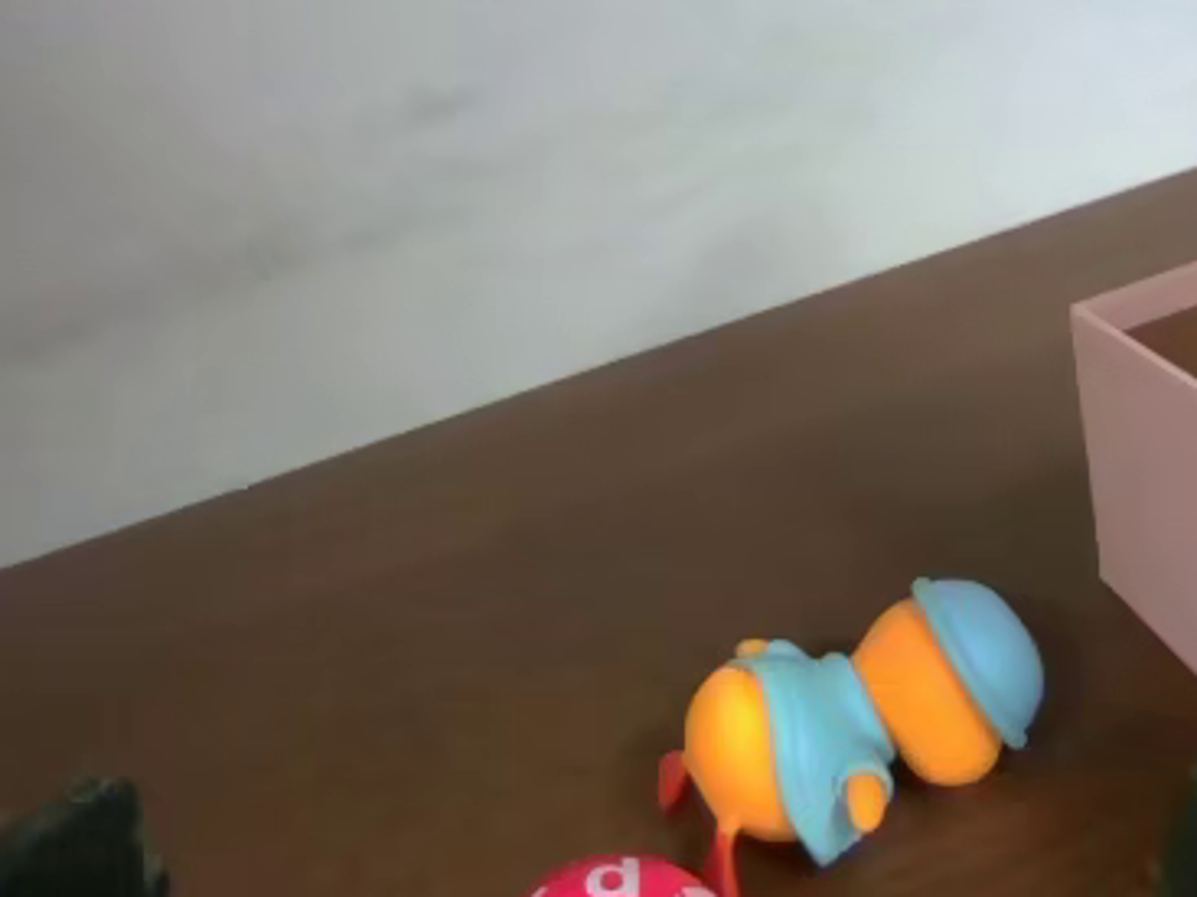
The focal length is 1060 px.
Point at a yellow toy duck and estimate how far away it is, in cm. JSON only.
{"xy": [807, 722], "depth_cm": 28.7}
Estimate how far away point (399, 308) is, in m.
0.60
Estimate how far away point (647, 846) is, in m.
0.32
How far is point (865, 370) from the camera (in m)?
0.53
